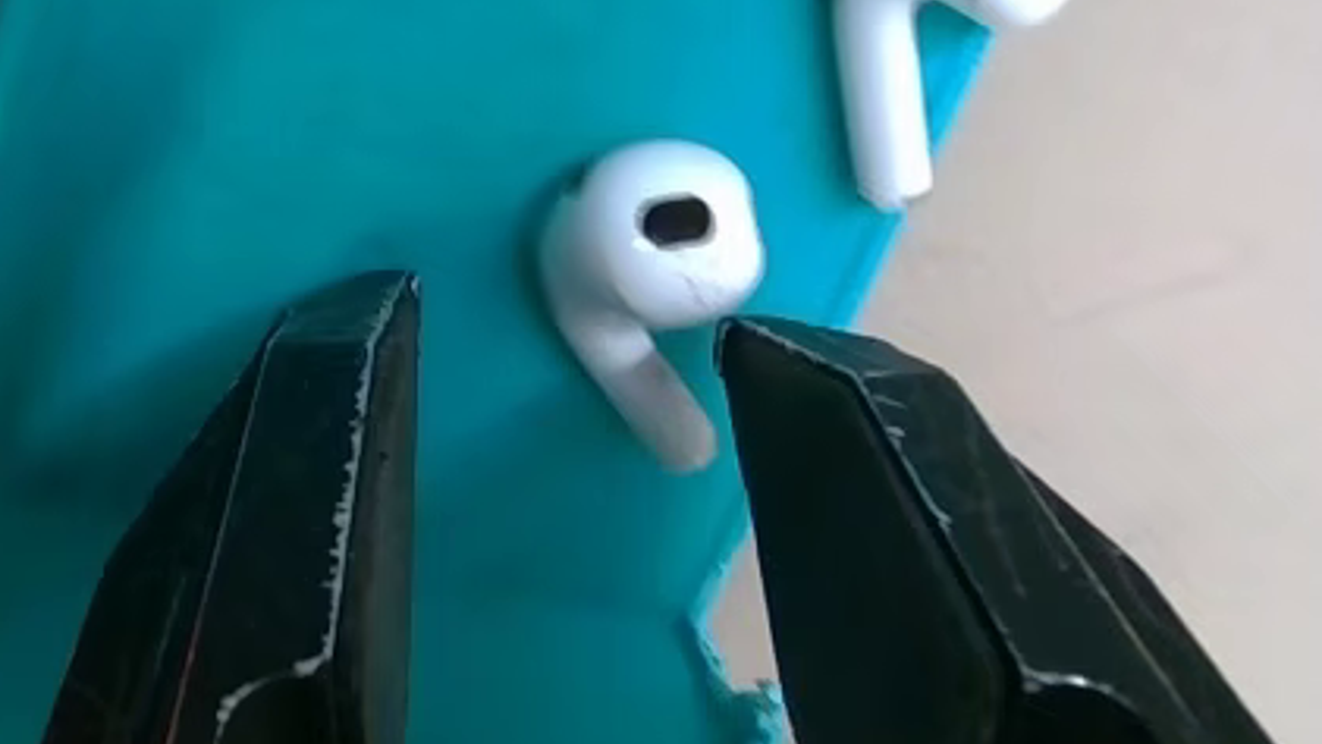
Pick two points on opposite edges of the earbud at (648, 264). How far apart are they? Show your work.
Physical size ~ 2.3 cm
Edges: (611, 402), (682, 141)
Size in the image = sqrt((682 - 611)**2 + (402 - 141)**2) = 270 px
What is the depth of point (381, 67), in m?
0.10
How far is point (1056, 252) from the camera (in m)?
0.11
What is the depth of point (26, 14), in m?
0.07
